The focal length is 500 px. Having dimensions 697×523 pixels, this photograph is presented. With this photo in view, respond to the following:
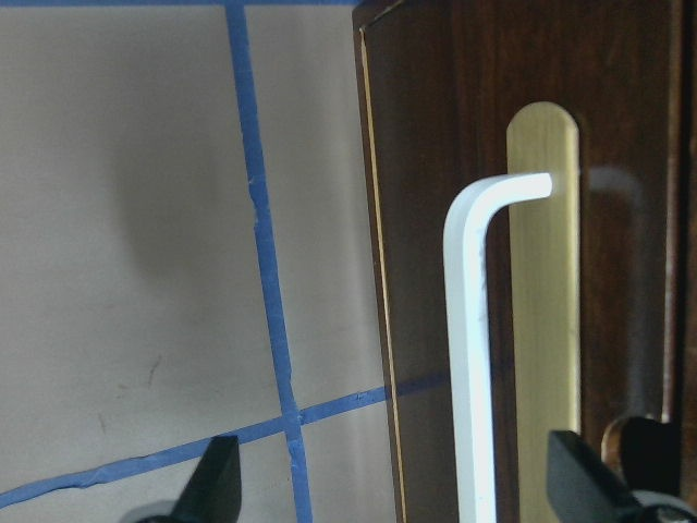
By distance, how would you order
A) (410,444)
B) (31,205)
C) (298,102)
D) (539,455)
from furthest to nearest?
(410,444) > (298,102) > (31,205) > (539,455)

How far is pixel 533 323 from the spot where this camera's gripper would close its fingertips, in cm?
6.2

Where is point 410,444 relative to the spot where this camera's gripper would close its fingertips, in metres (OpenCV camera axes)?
(0.023, 0.051, 0.143)

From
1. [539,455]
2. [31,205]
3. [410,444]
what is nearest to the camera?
[539,455]

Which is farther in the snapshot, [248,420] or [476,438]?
[248,420]

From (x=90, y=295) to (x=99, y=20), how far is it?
5.32 inches

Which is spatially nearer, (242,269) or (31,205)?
(31,205)

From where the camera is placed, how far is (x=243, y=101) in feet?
0.888

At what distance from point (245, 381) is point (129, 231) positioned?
4.19 inches

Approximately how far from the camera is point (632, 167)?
0.419 feet

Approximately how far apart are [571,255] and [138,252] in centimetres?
21.0

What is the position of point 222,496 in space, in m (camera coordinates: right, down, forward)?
(-0.033, 0.059, 0.128)

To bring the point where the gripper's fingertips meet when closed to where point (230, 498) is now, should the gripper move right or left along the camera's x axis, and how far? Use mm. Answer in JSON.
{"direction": "left", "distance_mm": 45}

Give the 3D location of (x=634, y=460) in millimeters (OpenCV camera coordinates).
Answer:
(82, 57, 146)

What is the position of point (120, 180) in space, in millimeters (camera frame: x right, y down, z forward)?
(-117, -42, 256)

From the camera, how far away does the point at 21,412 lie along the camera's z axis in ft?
0.840

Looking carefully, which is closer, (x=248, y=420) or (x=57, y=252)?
(x=57, y=252)

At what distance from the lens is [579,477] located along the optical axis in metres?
0.124

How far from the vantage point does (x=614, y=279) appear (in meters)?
0.138

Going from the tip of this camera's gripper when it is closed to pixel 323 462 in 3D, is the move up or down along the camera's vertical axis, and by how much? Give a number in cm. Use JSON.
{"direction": "down", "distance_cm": 6.9}

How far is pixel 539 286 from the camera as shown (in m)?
0.164

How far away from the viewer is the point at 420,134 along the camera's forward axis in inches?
9.07

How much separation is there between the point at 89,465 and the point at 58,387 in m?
0.048

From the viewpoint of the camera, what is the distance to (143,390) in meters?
0.276

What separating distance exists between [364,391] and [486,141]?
194 millimetres

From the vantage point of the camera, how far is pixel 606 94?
13.2 cm

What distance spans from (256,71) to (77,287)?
145mm
